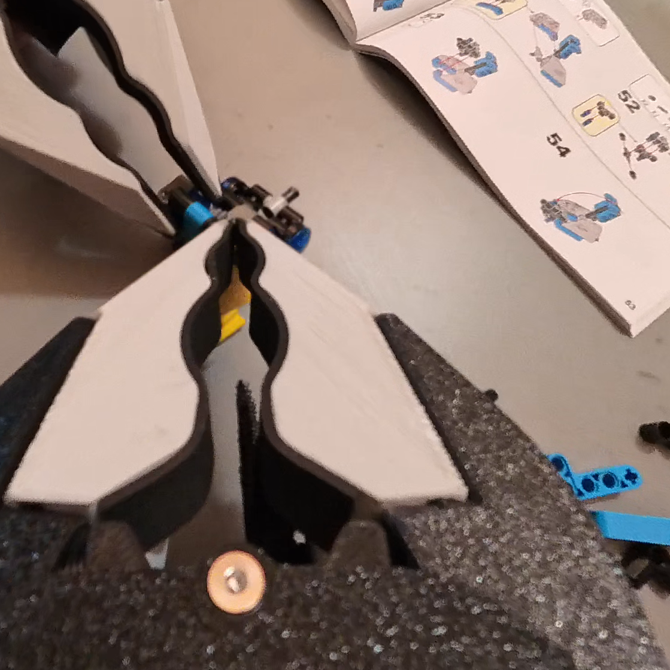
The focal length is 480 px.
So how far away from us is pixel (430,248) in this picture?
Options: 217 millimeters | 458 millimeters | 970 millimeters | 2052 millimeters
217 millimeters

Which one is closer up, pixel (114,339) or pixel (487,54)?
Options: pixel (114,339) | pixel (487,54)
pixel (114,339)

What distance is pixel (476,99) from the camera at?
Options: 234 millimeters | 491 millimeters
234 millimeters

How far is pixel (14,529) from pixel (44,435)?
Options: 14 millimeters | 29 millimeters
14 millimeters

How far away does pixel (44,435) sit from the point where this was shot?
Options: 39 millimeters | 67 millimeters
67 millimeters

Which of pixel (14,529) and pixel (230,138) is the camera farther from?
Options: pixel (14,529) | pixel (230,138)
pixel (230,138)

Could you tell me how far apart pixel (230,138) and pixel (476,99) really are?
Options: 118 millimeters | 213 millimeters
118 millimeters

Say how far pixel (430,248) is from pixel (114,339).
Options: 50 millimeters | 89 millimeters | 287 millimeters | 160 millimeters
160 millimeters

